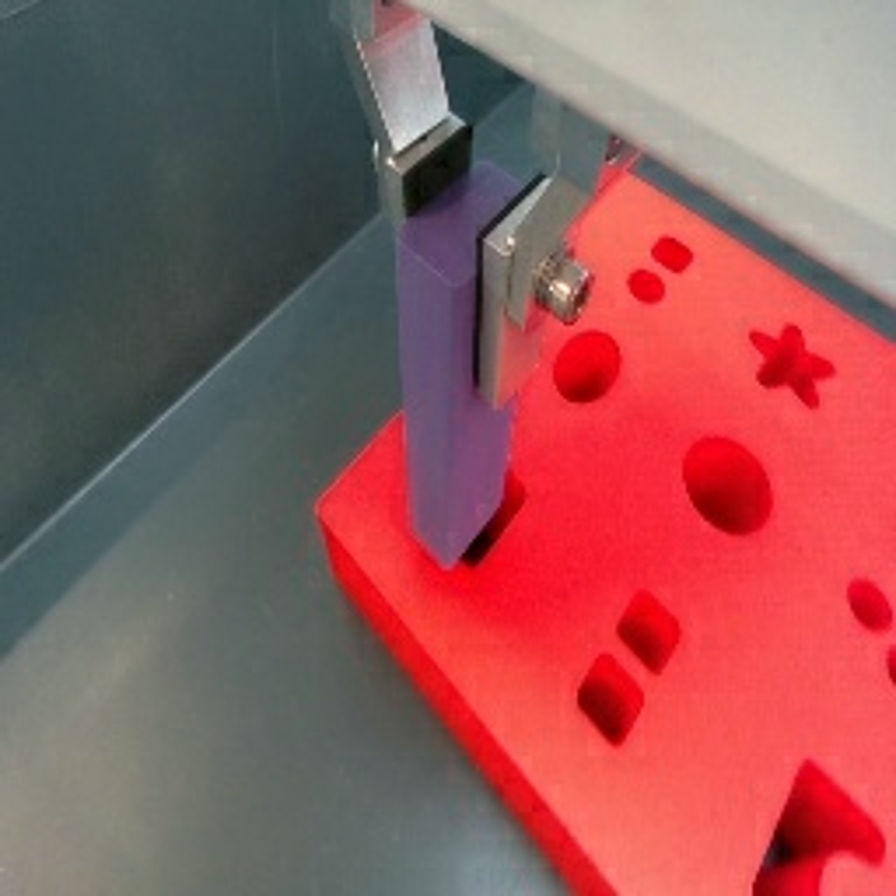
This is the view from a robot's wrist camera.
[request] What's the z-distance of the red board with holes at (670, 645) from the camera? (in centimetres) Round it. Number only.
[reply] 20
